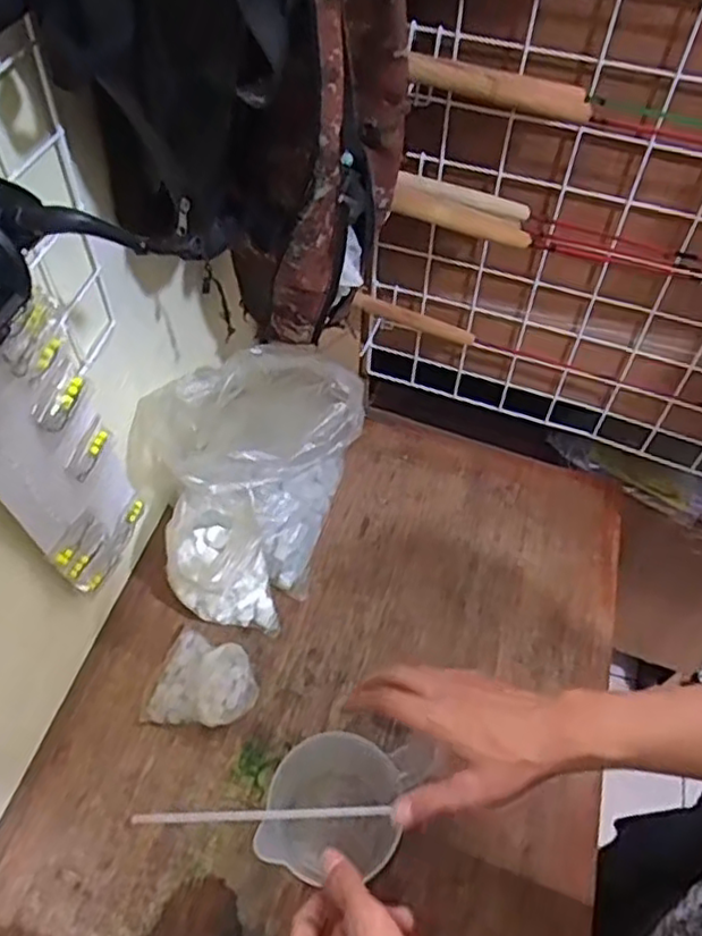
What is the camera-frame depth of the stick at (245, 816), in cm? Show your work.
Opposite edges: (130, 821), (392, 811)
Real size across the view ~ 19.9 cm
Apparent size = sqrt((392 - 130)**2 + (821 - 811)**2) = 262 px
Focal length ~ 720 px
Depth = focal length * real size / apparent size = 720 * 19.9 / 262 = 54.7 cm
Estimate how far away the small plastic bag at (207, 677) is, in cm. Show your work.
Opposite edges: (150, 694), (259, 694)
Real size across the view ~ 10.4 cm
Apparent size = 259 - 150 = 109 px
Depth = focal length * real size / apparent size = 720 * 10.4 / 109 = 68.7 cm
